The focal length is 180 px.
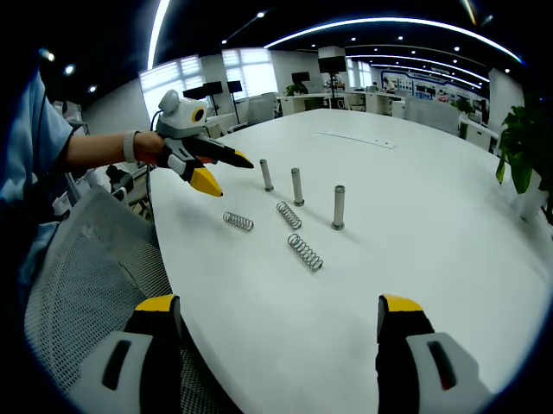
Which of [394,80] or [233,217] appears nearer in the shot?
[233,217]

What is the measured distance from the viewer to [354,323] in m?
0.13

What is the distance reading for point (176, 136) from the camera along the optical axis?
0.23m

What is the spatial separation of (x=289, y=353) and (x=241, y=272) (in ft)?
0.35

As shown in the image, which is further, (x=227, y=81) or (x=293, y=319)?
(x=227, y=81)

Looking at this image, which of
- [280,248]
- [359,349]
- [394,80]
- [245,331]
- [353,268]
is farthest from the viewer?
[394,80]

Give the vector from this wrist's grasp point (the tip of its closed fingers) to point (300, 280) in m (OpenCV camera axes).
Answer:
(0.017, 0.009, 0.054)

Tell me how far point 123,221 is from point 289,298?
0.33 m

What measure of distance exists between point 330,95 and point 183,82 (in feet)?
11.23

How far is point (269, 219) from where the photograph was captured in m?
0.27

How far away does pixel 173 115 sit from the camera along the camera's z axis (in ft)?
0.70

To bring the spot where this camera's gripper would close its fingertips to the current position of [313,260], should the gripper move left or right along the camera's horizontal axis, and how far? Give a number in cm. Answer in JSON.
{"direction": "right", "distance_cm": 3.1}

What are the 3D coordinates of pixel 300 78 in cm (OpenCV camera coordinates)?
(61.8, -414.7, 443.8)

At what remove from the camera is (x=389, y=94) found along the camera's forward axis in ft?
11.54

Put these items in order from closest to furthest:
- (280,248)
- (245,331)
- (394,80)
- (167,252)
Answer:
(245,331) < (280,248) < (167,252) < (394,80)

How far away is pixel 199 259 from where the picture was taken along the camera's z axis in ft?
0.73

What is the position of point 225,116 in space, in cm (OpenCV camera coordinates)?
(-70.2, -125.1, 205.5)

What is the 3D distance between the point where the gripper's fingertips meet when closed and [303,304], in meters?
0.04

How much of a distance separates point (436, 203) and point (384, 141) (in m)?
0.32

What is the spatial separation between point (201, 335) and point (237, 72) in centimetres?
537.0

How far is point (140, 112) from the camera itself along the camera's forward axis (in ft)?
9.03

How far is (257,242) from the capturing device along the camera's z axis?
234mm

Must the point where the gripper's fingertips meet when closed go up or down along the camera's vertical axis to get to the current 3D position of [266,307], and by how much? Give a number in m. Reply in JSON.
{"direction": "down", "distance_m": 0.031}

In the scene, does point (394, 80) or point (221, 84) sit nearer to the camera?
point (221, 84)

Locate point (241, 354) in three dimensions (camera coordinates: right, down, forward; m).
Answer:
(-0.034, 0.127, 0.123)

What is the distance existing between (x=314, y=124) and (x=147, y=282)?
0.80 meters

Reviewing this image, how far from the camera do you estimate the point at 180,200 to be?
368 millimetres
